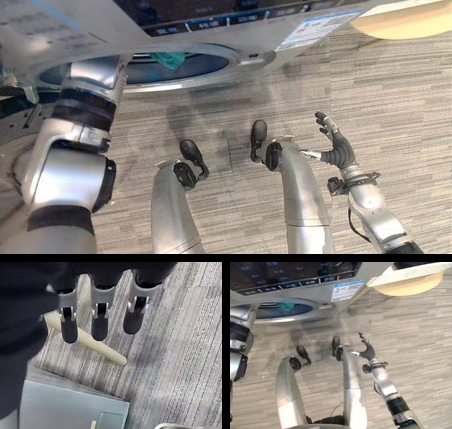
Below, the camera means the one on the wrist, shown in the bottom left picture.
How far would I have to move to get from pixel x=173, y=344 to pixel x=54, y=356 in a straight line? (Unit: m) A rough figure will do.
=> 0.39 meters
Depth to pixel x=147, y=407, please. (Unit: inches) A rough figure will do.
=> 21 inches
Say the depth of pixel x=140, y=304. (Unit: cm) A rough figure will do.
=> 17 centimeters
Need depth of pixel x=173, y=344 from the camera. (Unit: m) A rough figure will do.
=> 0.56 meters
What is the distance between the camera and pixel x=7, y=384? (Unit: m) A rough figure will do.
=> 0.06 meters
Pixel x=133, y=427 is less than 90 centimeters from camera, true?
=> Yes
